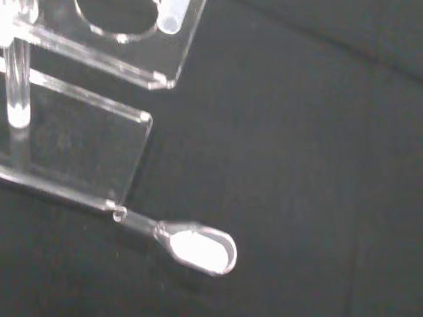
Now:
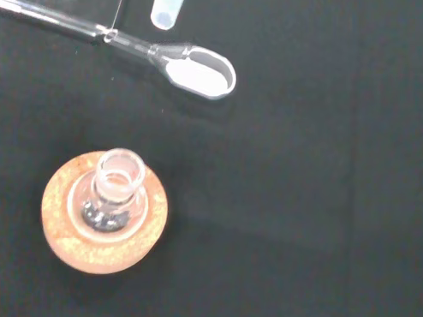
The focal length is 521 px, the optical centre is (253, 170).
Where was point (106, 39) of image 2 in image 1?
[115, 217]
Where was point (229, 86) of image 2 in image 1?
[230, 261]
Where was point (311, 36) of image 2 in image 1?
[313, 201]
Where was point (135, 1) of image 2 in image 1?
[146, 171]
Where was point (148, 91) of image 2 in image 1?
[150, 266]
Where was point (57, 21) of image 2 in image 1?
[69, 196]
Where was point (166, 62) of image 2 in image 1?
[171, 236]
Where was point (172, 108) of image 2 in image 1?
[172, 284]
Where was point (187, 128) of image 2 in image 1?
[185, 305]
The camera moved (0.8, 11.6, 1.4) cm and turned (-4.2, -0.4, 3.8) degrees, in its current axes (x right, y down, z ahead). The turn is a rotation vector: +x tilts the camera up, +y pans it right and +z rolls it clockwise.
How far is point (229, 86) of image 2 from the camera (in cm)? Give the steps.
Same point in image 1: (230, 261)
Lens distortion: small
Corrected for the turn = (230, 261) rotated by (4.2, 0.4, -3.8) degrees = (239, 223)
Parallax in y = 223 - 86 = 137 px
Pixels from centre = 223 - 170 = 53 px
Depth = (focal length · move down - pixels from centre · move ahead) / parallax = (521 · 11.6 - 53 · 1.4) / 137 = (6043.6 - 74.2) / 137 = 5969.4 / 137 = 43.6 cm
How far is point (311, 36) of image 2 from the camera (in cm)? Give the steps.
Same point in image 1: (313, 201)
Lens distortion: small
Corrected for the turn = (313, 201) rotated by (4.2, 0.4, -3.8) degrees = (317, 159)
Parallax in y = 159 - 36 = 123 px
Pixels from centre = 159 - 170 = -11 px
Depth = (focal length · move down - pixels from centre · move ahead) / parallax = (521 · 11.6 - (-11) · 1.4) / 123 = (6043.6 - (-15.4)) / 123 = 6059 / 123 = 49.3 cm
